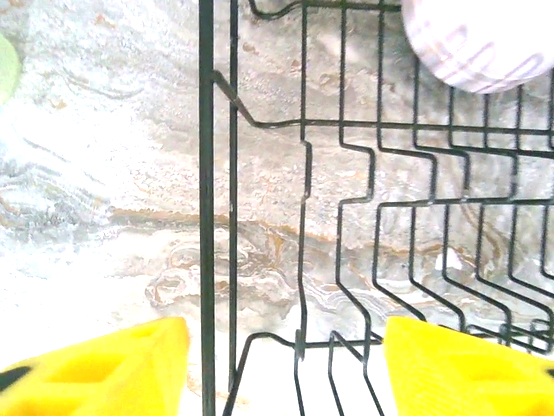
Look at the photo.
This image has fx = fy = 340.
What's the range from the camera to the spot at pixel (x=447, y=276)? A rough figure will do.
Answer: 26 cm.
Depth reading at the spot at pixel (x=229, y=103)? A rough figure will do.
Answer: 23 cm.
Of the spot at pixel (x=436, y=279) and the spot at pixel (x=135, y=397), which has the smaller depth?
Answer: The spot at pixel (x=135, y=397).
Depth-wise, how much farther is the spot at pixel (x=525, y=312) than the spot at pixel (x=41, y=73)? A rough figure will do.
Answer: 5 cm.
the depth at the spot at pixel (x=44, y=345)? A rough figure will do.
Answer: 23 cm.
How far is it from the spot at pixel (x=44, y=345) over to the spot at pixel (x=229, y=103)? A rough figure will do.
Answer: 21 cm.
